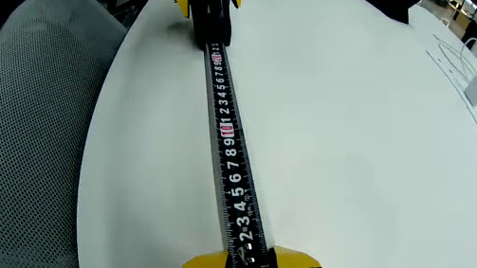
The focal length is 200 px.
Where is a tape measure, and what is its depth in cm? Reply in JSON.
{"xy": [235, 192], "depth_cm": 13.7}
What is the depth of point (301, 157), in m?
0.154
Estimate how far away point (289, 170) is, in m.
0.150
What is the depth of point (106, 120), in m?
0.182
